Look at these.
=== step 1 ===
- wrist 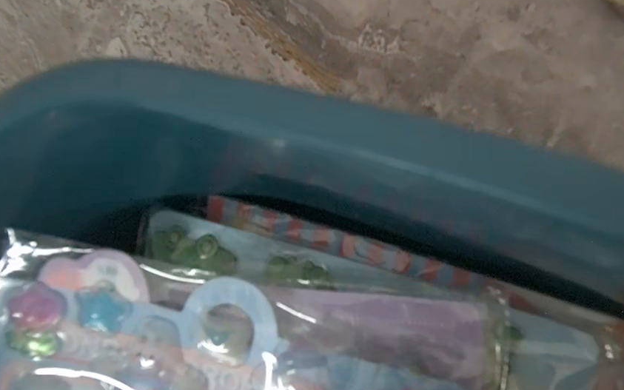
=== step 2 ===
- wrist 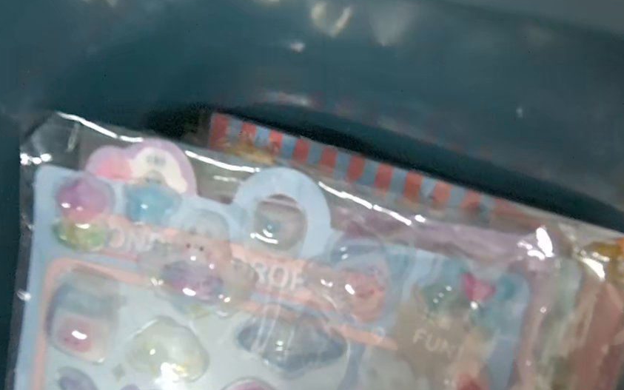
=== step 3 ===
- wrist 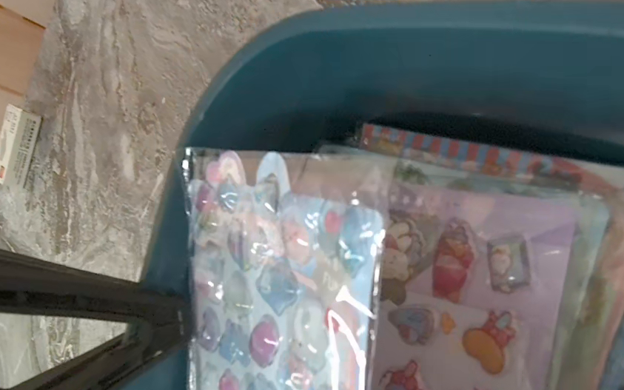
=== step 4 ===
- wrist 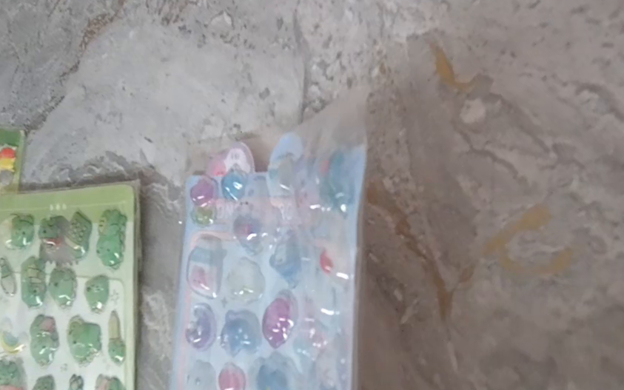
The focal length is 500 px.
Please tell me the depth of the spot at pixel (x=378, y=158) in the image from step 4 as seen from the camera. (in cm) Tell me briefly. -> Maybe 12.6 cm.
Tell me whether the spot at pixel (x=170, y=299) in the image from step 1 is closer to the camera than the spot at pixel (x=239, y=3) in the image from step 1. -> Yes
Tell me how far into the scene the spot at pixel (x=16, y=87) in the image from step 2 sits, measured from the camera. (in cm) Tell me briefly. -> Estimated at 8.8 cm.
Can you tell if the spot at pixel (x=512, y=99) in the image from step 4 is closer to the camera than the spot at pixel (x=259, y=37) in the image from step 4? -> Yes
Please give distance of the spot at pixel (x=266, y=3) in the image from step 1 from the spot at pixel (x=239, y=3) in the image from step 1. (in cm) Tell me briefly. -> Around 1.0 cm.
